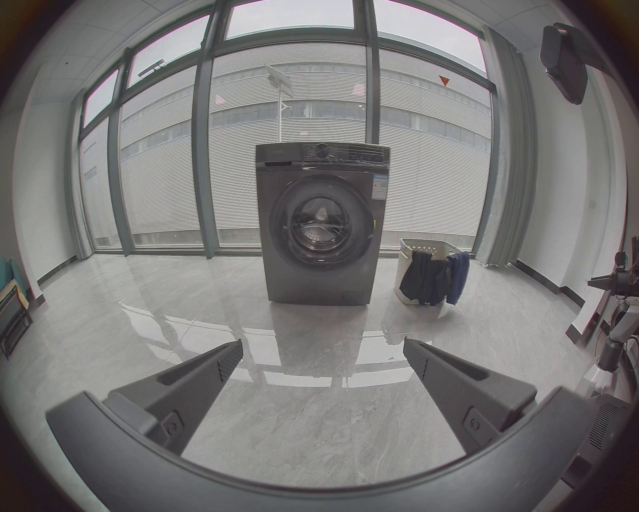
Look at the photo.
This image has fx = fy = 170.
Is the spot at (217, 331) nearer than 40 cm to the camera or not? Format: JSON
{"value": false}

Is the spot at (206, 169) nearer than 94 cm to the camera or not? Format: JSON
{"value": false}

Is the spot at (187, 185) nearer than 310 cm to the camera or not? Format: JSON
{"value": true}

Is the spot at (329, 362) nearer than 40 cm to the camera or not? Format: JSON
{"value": false}

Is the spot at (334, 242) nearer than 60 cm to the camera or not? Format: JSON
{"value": false}

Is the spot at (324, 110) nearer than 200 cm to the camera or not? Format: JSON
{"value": true}

